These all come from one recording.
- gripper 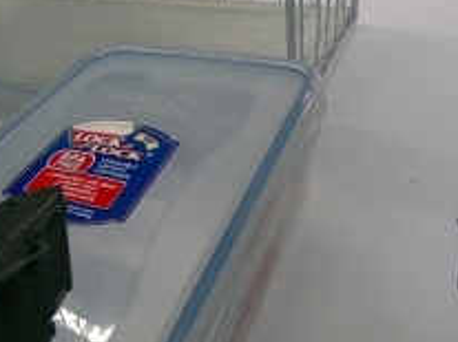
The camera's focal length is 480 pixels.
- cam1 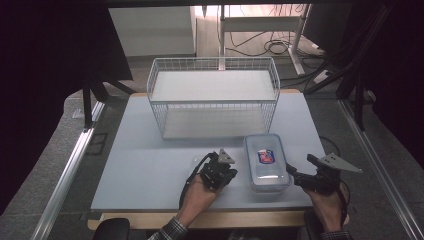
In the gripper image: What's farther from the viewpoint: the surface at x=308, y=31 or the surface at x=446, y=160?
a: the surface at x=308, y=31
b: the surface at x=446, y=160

a: the surface at x=308, y=31

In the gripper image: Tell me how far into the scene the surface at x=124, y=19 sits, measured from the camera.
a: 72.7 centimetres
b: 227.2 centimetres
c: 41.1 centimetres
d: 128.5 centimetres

c: 41.1 centimetres

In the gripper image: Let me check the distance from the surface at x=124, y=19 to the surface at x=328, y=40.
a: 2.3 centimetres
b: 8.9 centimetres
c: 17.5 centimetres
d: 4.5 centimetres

c: 17.5 centimetres

